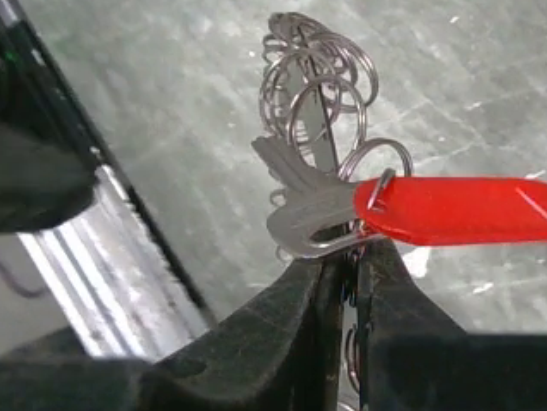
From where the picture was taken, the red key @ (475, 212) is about 5 inches away.
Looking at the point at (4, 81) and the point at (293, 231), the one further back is the point at (4, 81).
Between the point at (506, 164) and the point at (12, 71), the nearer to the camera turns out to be the point at (506, 164).
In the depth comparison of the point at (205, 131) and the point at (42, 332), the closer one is the point at (205, 131).
